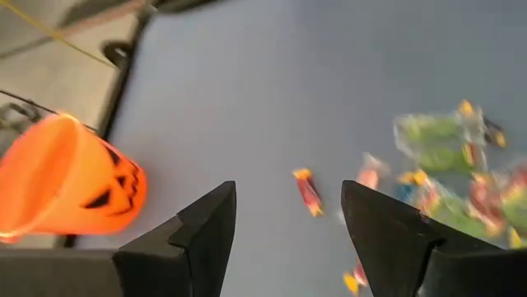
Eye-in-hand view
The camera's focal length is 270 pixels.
how far left-right is the small red sweet relative to the hand
(in mm)
right 36 millimeters
teleop check: sideways distance from claw to the orange bucket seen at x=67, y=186? (in mm)
left 214 millimeters
Find the depth of the orange bucket. (in mm)
271 millimeters
Compute the depth of the small red sweet in camera coordinates. (in mm)
286 millimeters
